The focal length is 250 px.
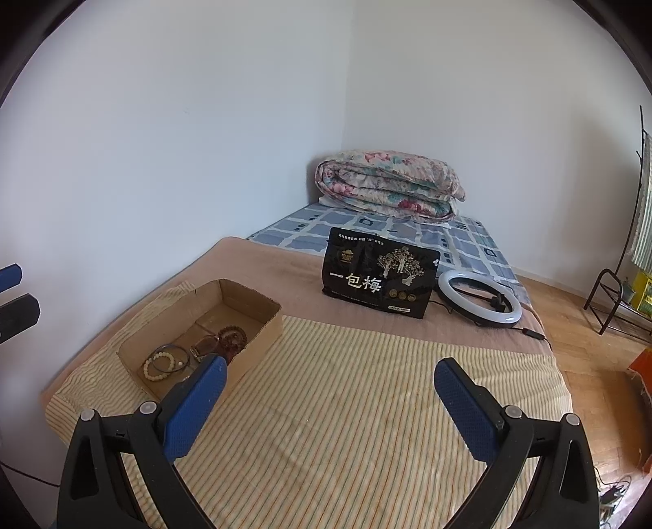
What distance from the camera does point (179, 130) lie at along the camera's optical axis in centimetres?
45.7

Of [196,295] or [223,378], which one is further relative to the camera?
[196,295]

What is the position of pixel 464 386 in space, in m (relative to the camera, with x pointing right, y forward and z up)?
(0.053, 0.082, -0.040)

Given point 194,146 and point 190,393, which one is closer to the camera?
point 190,393

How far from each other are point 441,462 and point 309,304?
0.40 m

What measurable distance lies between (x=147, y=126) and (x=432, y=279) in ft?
2.34

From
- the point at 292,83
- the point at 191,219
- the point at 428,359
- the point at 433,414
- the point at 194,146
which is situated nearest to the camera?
the point at 433,414

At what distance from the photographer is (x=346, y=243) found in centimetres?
52.2

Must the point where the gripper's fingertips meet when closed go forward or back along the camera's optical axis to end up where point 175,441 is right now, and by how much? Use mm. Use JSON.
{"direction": "back", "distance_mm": 71}

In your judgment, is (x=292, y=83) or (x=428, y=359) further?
(x=292, y=83)

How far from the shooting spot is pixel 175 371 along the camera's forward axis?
0.34 meters

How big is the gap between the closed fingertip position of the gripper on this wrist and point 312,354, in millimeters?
298

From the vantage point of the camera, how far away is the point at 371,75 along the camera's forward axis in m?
1.21

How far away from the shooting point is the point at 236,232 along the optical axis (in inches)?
32.21

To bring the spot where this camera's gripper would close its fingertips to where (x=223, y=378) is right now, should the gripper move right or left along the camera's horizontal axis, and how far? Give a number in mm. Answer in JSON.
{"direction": "left", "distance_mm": 50}

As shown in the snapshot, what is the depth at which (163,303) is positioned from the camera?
479mm

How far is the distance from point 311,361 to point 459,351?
0.920ft

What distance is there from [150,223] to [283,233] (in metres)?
0.51

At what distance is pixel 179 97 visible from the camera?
15.96 inches

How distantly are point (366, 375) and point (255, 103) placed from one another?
0.88 m

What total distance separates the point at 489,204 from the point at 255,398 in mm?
1734

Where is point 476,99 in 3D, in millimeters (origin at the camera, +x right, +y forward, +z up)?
(950, 1064, 1180)

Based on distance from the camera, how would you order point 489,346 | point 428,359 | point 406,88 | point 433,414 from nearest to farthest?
point 433,414 → point 428,359 → point 489,346 → point 406,88

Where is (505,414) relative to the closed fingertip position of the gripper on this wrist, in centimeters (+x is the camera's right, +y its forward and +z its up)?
(6.0, -6.8, -0.9)

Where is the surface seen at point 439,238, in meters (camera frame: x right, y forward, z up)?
(0.489, 1.010, 0.195)

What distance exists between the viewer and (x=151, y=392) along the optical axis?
28.4cm

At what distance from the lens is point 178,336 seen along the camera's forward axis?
401 mm
